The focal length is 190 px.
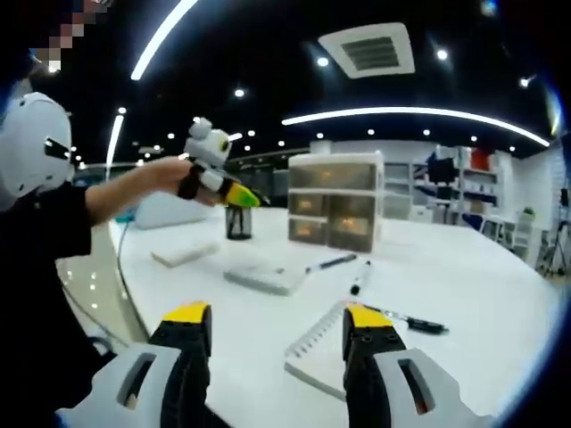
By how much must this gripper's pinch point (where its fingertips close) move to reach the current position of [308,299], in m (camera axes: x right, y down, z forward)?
(0.027, 0.050, 0.110)

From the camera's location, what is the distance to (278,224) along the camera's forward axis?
809 mm

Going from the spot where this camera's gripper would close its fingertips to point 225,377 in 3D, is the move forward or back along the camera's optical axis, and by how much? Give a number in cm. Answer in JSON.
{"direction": "back", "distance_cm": 1.9}

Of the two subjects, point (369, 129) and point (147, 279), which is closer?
point (147, 279)

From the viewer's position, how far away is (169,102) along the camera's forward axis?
2773mm

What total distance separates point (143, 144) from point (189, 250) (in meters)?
6.113

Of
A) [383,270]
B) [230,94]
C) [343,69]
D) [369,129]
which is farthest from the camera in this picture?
[369,129]

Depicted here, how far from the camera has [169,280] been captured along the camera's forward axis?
0.882 ft

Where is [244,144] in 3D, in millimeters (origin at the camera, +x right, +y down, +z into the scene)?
(-1060, -2316, 5319)

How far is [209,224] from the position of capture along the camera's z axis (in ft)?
2.631

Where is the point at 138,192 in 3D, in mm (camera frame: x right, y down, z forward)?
(-241, -49, 256)

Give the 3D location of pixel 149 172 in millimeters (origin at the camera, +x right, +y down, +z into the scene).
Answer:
(-221, -82, 258)

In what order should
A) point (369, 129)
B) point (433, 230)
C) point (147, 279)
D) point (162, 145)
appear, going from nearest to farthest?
point (147, 279) < point (433, 230) < point (369, 129) < point (162, 145)

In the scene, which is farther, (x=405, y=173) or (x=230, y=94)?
(x=405, y=173)

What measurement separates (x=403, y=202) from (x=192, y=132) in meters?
2.082

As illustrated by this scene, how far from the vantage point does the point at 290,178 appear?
48.9cm

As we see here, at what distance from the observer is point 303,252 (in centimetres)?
43.4

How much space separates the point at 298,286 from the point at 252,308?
0.085 m

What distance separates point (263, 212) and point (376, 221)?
92.5cm

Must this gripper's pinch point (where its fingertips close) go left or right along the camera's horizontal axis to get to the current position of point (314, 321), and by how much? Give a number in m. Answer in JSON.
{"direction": "right", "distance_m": 0.027}

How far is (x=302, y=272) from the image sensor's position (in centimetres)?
30.7

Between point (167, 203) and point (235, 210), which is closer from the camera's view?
point (235, 210)

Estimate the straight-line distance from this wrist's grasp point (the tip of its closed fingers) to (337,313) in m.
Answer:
0.089

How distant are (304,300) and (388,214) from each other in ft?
6.564

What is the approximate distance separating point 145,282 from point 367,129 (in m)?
5.432

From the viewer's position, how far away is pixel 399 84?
79.42 inches

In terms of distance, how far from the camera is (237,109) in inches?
140.05
